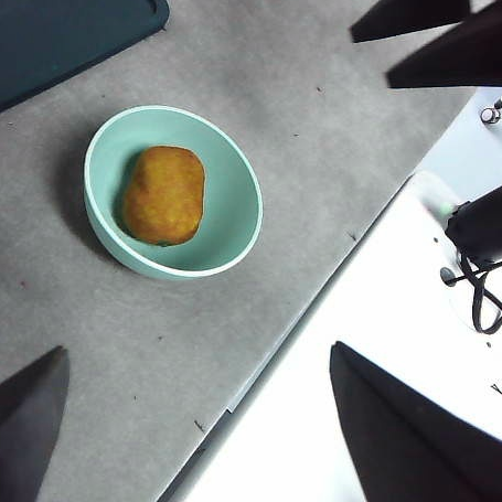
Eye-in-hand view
Camera view: the bowl at (106, 155) left or right of the gripper? -> Left
How far do I shift left or right to line up with the yellow-brown fruit at (162, 193)? [m] -> Left by 0.026m
How far forward, along the gripper's axis, is the yellow-brown fruit at (162, 193) from the tips of the jaws? [m] -> 0.206m
Tell me how far into the scene the bowl at (106, 155) sits, measured from the camera. [m] -> 0.331m
